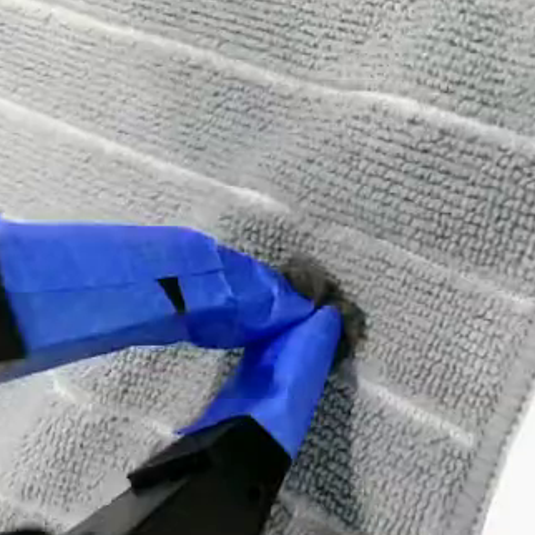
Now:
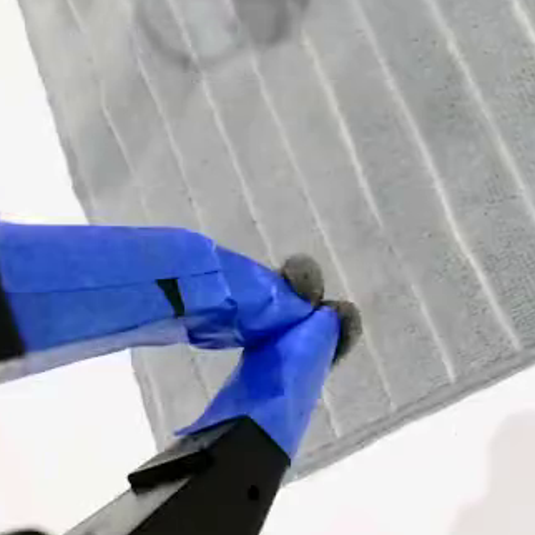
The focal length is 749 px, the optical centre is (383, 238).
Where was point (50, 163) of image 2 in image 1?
out of view
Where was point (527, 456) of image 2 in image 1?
out of view
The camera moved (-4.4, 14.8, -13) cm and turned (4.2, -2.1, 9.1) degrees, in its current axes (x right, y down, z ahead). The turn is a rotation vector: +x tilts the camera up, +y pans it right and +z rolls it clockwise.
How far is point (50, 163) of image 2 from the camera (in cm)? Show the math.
Match in image 1: out of view, so can't triangulate
Depth by eye ≈ 34.0 cm
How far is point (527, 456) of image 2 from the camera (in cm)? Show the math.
Match in image 1: out of view, so can't triangulate
Depth by eye ≈ 23.6 cm
